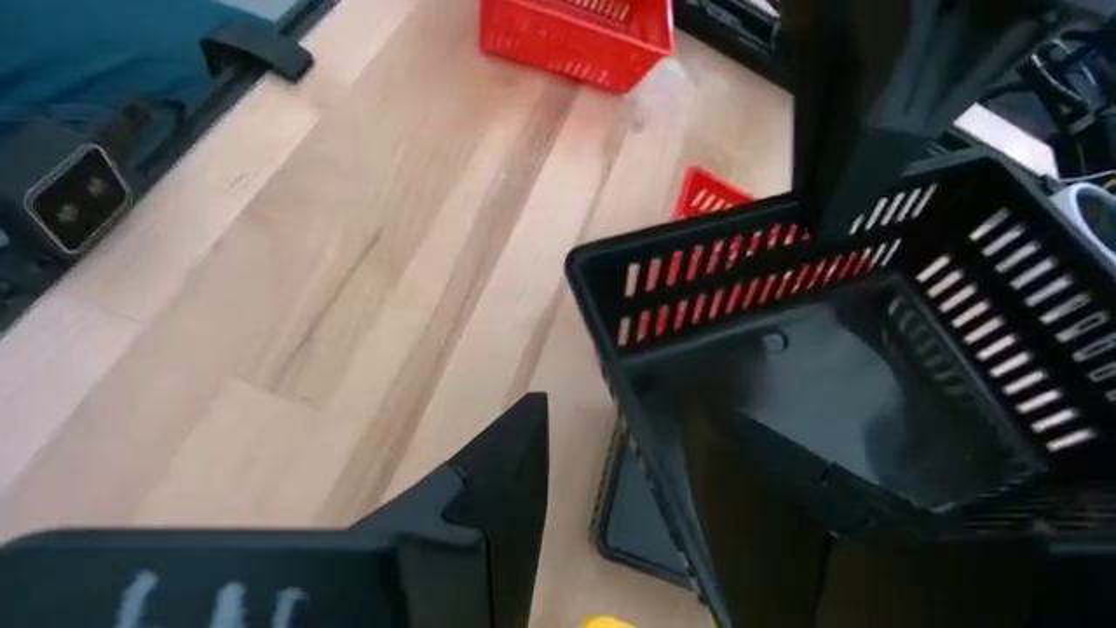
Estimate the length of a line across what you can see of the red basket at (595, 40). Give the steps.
Real size ≈ 14.2 cm
Opposite edges: (482, 46), (672, 46)
Size in the image = 672 - 482 = 190 px
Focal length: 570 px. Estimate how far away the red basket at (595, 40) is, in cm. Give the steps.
Distance from the camera = focal length × real size / size in the image = 570 × 14.2 / 190 = 42.6 cm
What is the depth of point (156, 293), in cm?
27.9
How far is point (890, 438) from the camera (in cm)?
18.9
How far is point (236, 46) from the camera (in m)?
0.347
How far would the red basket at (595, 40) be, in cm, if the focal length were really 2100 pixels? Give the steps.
Distance from the camera = focal length × real size / size in the image = 2100 × 14.2 / 190 = 156.9 cm
